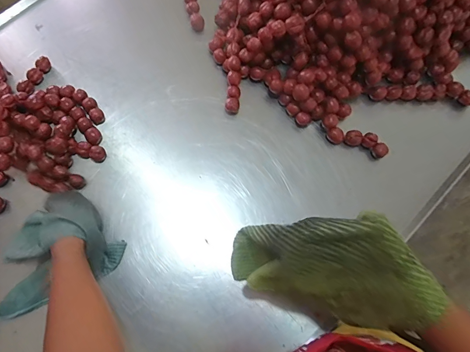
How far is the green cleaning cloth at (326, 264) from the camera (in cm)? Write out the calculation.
Endpoints: (241, 228), (448, 304)
Physical size ≈ 34.8 cm
Size in the image = √((448 - 241)² + (304 - 228)²) = 221 px
Focal length ≈ 330 px
Depth = focal length × physical size / size in the image = 330 × 34.8 / 221 = 52.0 cm
